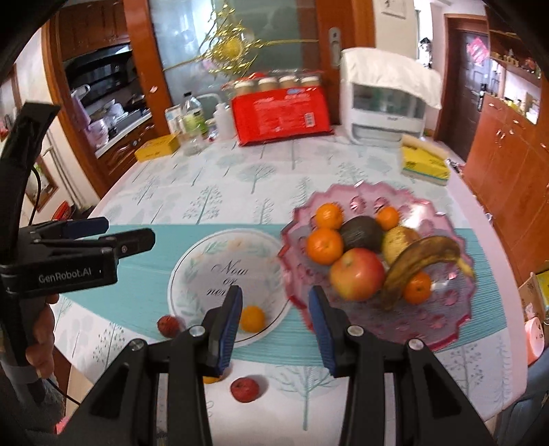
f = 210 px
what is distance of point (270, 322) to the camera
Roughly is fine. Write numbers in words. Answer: twenty-six centimetres
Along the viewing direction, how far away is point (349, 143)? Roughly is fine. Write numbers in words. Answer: fifty-five centimetres
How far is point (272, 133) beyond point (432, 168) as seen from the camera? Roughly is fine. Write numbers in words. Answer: eighteen centimetres
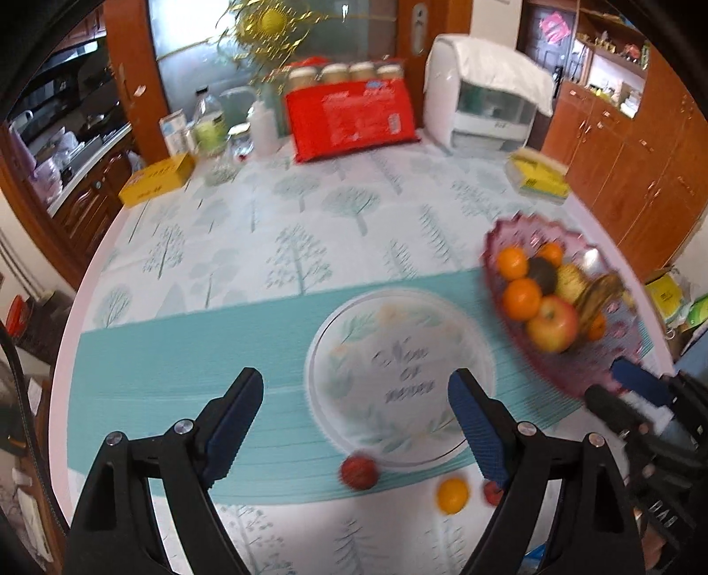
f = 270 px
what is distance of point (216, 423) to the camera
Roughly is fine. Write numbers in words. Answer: seven centimetres
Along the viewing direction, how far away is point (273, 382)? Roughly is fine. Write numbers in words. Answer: twenty-six centimetres
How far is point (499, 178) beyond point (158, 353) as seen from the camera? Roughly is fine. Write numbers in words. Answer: twenty-two centimetres
